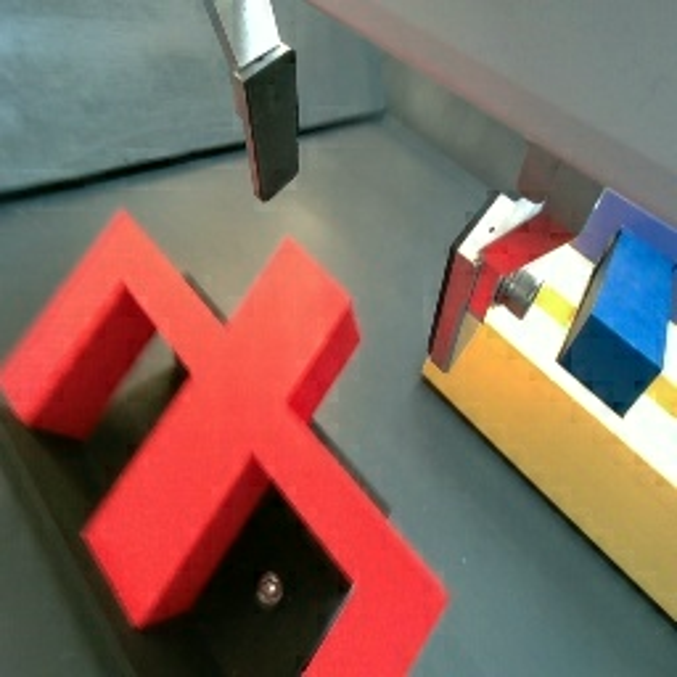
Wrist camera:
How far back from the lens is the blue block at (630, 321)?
216 millimetres
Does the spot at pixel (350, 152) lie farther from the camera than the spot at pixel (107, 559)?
yes
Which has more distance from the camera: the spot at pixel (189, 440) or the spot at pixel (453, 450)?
the spot at pixel (453, 450)
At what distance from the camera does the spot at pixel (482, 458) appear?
245 millimetres
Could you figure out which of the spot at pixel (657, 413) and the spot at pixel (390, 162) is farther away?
the spot at pixel (390, 162)
